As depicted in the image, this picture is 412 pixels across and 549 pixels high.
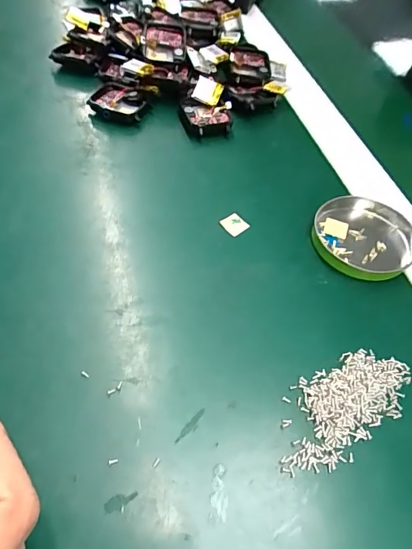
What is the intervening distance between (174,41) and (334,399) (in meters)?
0.313

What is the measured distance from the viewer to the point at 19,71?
0.373m

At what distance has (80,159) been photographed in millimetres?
301

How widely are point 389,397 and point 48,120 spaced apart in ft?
1.042

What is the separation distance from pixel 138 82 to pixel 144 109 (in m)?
0.021

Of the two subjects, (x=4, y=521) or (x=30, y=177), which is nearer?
(x=4, y=521)

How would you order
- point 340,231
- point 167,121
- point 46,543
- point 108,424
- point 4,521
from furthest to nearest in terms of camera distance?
point 167,121
point 340,231
point 108,424
point 46,543
point 4,521

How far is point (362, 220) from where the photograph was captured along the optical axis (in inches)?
11.43

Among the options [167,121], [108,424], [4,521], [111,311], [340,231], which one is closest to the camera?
[4,521]

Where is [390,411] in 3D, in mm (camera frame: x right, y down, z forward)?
(94, 70, 204)

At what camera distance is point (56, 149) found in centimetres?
30.6

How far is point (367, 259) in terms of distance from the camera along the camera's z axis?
26.9 centimetres

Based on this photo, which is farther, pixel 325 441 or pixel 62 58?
pixel 62 58

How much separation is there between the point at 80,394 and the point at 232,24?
364 mm

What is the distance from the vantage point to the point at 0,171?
29.2cm

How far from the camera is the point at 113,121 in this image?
1.080 feet

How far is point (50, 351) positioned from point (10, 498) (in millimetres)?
104

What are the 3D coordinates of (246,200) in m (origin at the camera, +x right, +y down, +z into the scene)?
(0.028, -0.051, 0.288)

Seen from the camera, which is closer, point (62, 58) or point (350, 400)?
point (350, 400)

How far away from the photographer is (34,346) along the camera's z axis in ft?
0.675

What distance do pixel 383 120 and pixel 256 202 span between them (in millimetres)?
1131

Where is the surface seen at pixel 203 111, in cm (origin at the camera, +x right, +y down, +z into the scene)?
(-0.3, -13.3, 34.4)

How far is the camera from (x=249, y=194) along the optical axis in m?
0.292
